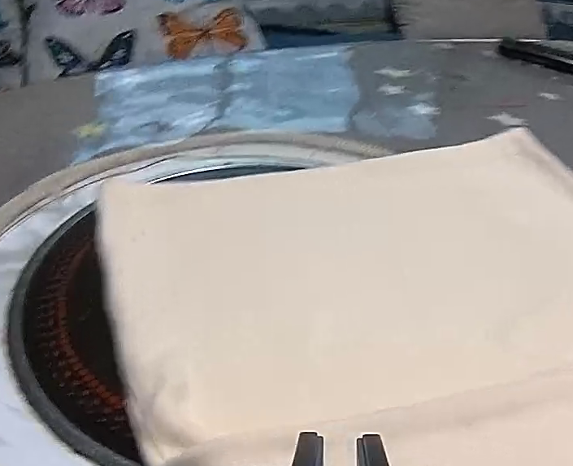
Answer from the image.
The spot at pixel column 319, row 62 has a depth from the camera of 56.2 cm.
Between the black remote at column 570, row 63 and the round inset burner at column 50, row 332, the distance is 59.0 cm.
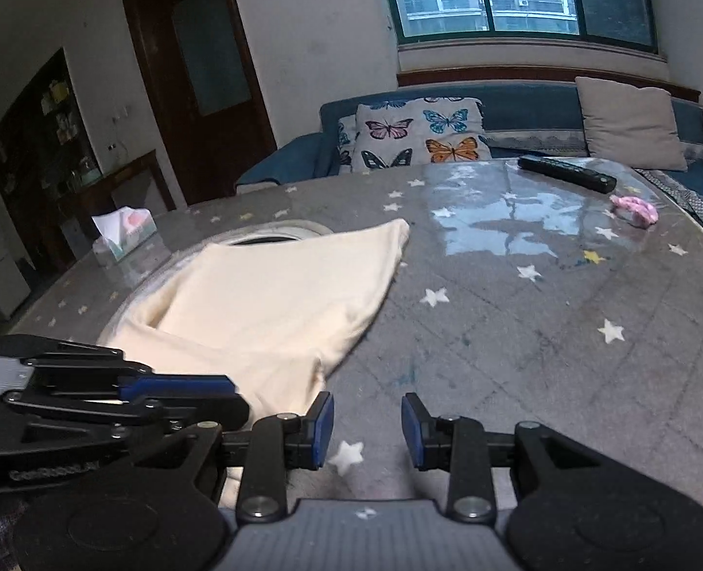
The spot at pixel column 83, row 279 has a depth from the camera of 58.6 cm.
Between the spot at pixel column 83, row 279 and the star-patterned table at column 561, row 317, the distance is 78.4 cm.
